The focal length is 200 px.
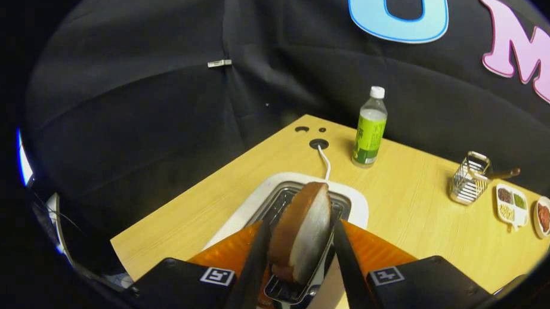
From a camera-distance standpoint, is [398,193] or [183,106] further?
[183,106]

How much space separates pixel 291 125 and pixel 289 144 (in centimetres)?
12.0

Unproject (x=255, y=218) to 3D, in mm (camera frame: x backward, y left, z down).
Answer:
(-169, 20, 66)

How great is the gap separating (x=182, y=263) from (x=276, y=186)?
13.9 centimetres

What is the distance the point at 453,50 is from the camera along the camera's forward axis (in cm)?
26.8

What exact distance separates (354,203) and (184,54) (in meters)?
0.696

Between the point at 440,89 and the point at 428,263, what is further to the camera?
the point at 440,89

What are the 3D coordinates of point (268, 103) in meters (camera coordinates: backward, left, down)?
(-0.783, 0.030, -0.240)

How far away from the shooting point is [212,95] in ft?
2.251

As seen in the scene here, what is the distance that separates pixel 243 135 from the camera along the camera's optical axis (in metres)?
0.852

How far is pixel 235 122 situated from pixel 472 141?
884mm

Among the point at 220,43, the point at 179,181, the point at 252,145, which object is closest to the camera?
the point at 220,43

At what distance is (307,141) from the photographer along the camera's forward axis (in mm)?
561

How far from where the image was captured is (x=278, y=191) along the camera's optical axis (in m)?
0.197

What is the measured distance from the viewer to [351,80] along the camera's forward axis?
0.532 m

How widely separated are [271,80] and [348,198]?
2.145 ft

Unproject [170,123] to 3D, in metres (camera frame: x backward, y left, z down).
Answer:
(-0.612, 0.373, -0.118)

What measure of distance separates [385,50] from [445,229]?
541 mm

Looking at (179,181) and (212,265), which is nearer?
(212,265)

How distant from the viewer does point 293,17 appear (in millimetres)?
504

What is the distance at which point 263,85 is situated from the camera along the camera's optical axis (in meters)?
0.725

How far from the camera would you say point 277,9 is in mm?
513

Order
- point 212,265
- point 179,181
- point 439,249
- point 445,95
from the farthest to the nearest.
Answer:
1. point 179,181
2. point 445,95
3. point 439,249
4. point 212,265
